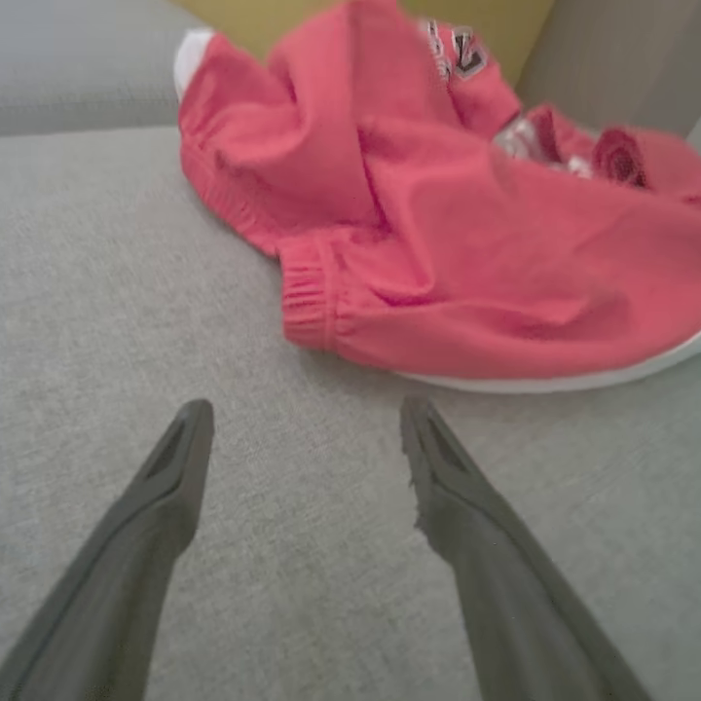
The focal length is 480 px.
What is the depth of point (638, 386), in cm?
20.7
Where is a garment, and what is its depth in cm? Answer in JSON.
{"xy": [491, 274], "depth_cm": 17.6}
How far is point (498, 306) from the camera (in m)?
0.17
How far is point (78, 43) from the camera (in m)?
0.47
